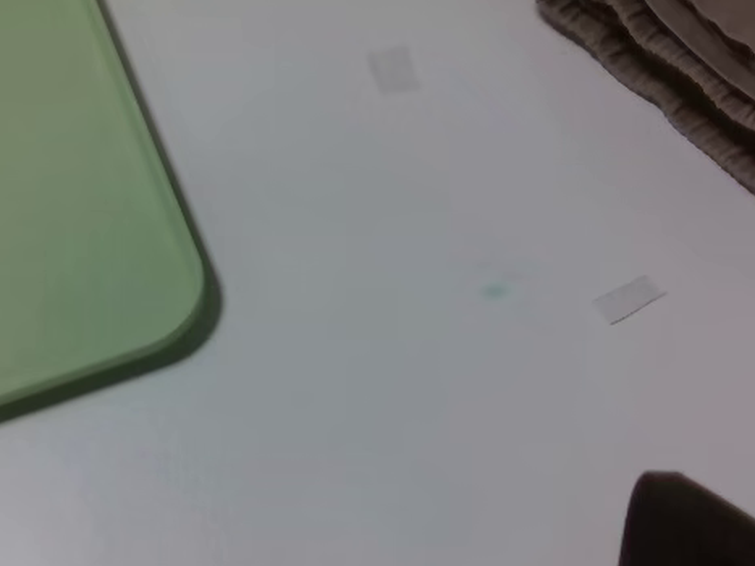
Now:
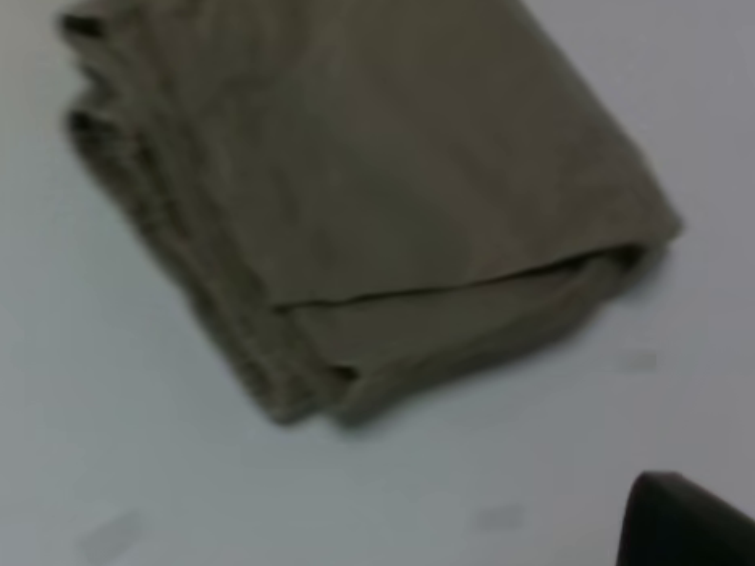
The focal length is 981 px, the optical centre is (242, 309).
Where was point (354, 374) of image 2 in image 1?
out of view
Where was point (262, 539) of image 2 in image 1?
out of view
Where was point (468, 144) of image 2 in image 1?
out of view
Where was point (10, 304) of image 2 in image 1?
[497, 126]
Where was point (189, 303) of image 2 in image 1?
[668, 106]
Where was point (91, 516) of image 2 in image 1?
[597, 281]
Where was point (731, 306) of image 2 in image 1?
out of view
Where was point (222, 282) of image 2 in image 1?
[702, 64]
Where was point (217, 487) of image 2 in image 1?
[723, 257]
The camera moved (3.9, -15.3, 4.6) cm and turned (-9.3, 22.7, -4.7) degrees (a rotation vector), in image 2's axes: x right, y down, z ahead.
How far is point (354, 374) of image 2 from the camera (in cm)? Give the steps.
In image 1: out of view, so can't triangulate
Depth by eye ≈ 40.2 cm
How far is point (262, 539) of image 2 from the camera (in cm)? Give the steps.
In image 1: out of view, so can't triangulate
Depth by eye ≈ 39.2 cm
